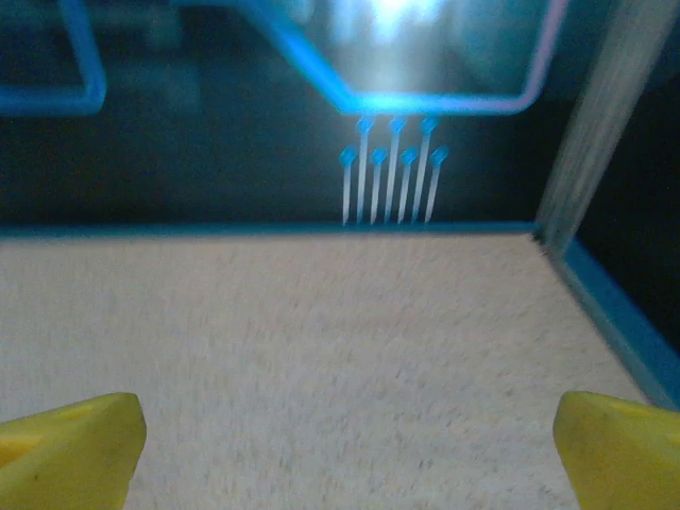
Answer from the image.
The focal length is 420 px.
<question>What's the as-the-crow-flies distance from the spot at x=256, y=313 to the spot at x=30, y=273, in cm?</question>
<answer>~26.0 centimeters</answer>
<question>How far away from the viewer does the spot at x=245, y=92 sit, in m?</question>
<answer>Approximately 0.444 meters.</answer>
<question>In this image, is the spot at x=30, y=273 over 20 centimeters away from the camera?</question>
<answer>yes</answer>
